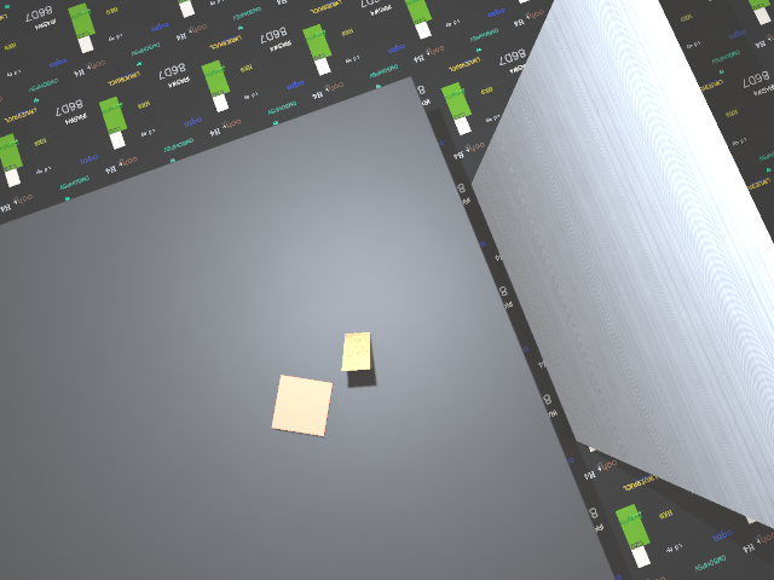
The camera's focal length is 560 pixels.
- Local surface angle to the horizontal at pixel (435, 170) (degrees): 0
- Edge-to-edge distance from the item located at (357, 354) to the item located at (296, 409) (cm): 3.2
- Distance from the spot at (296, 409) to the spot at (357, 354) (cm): 14.6
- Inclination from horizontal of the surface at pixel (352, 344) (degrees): 61
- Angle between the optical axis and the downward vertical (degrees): 7
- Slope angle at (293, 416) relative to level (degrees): 0
